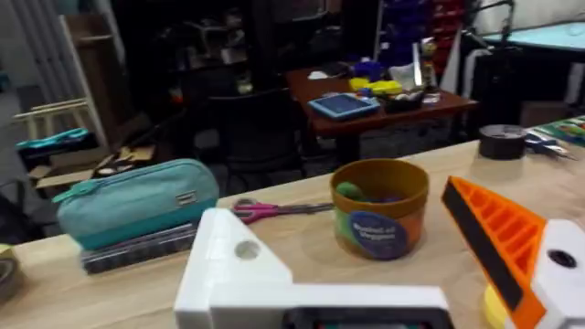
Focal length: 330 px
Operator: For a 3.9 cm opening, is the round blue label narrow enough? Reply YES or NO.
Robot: NO
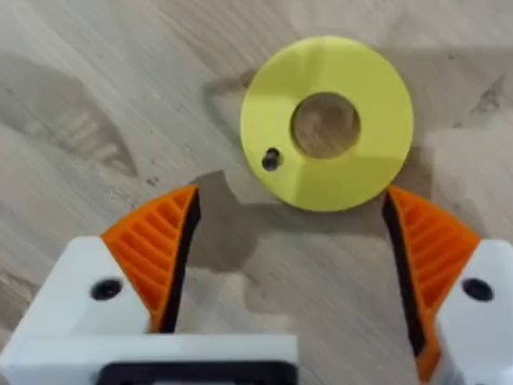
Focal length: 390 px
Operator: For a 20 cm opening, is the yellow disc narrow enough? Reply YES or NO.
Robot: YES
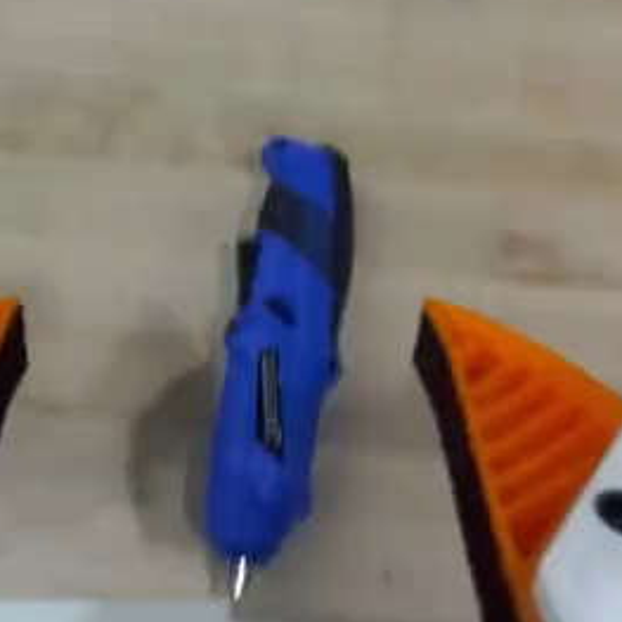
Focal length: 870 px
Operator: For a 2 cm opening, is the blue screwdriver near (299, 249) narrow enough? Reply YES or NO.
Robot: NO
